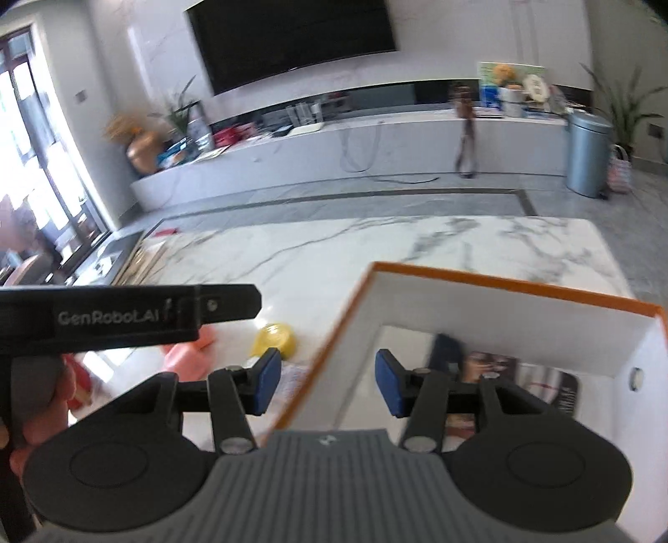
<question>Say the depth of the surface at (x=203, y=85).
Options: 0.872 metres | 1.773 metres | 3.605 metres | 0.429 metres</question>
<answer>1.773 metres</answer>
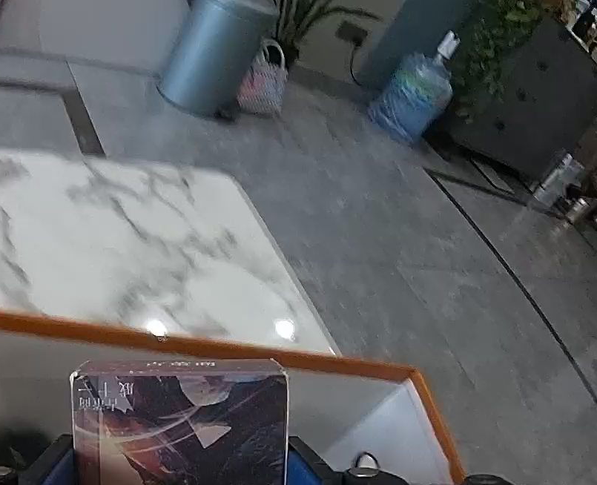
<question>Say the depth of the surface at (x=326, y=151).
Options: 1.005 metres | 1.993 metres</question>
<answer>1.993 metres</answer>
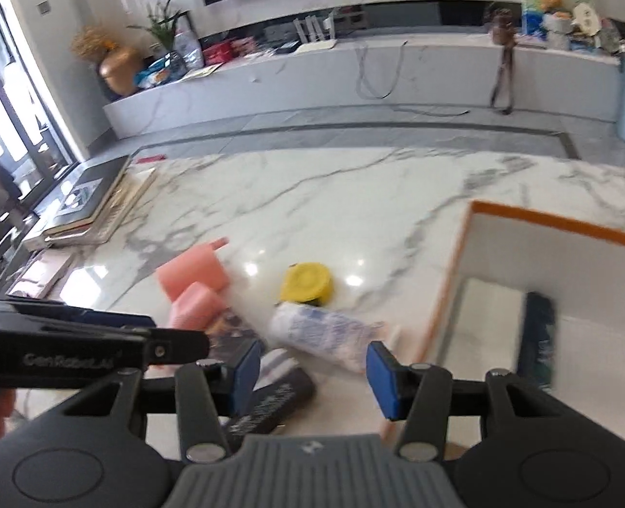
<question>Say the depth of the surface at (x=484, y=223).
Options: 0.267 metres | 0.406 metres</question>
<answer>0.267 metres</answer>
